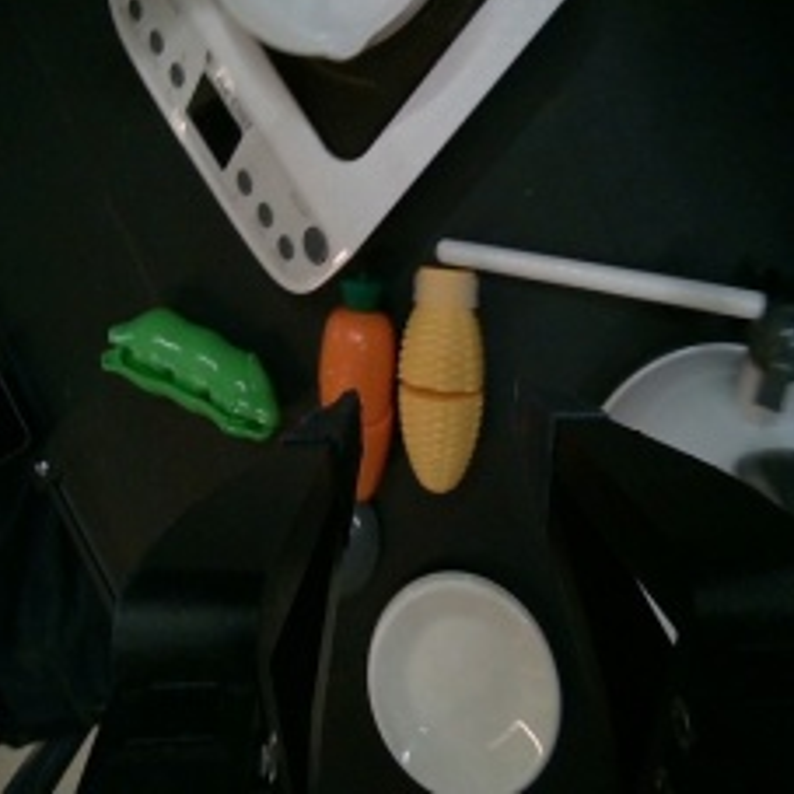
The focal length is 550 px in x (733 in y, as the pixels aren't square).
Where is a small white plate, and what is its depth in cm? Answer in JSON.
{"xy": [459, 673], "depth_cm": 30.3}
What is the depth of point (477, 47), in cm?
22.1
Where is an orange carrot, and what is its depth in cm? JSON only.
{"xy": [358, 355], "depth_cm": 25.9}
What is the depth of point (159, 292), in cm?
31.9
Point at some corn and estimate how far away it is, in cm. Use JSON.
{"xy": [442, 383], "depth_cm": 25.2}
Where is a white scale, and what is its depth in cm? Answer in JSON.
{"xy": [330, 127], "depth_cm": 26.7}
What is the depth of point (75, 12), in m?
0.31
